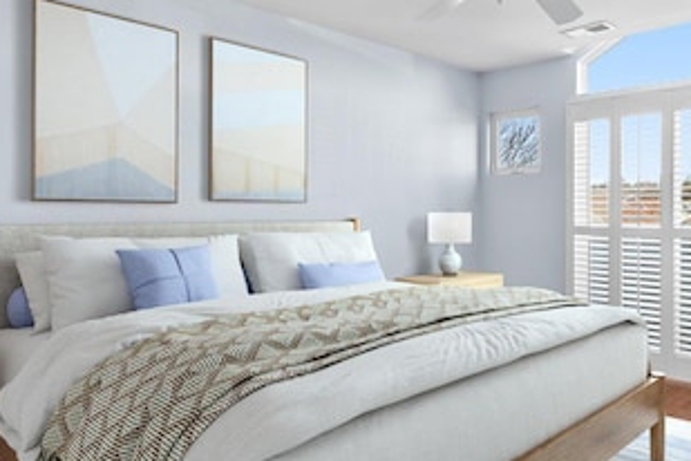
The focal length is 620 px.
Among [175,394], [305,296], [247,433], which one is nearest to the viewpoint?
[247,433]

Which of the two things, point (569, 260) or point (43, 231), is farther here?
point (569, 260)

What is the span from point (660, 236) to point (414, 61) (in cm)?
234

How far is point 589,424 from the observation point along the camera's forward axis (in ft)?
7.08

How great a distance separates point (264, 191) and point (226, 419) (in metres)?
2.74

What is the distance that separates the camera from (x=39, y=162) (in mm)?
3335

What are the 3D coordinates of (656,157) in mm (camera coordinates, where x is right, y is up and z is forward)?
(2231, 527, 4081)

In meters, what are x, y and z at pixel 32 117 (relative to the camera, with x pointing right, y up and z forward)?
(-1.42, 0.53, 3.33)

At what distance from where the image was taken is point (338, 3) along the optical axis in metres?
3.86

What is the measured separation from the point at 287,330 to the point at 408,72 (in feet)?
11.1

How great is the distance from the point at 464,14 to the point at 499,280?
1966 millimetres

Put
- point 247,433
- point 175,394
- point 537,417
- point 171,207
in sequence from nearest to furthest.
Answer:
point 247,433, point 175,394, point 537,417, point 171,207

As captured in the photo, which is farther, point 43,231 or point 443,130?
point 443,130

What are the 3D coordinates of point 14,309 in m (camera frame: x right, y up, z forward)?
(-1.44, -0.36, 3.17)

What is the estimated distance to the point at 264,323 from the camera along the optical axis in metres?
2.24

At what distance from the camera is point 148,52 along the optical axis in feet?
11.9

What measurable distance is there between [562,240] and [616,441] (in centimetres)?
260

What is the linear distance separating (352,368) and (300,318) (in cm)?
65

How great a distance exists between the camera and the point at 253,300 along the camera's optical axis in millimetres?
2923

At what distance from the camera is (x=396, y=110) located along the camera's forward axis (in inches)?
190

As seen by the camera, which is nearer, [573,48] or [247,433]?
[247,433]

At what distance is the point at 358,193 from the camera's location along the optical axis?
4.64 meters

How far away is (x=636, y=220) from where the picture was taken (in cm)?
420
